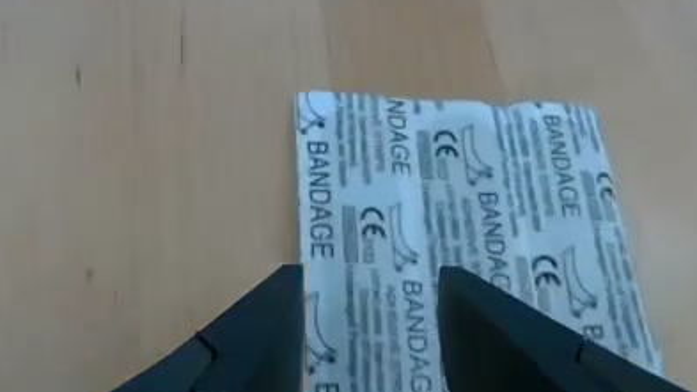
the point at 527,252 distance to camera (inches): 5.5
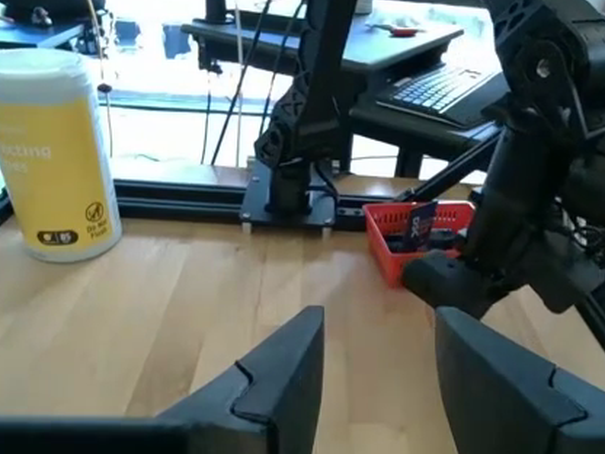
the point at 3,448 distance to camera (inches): 1.4
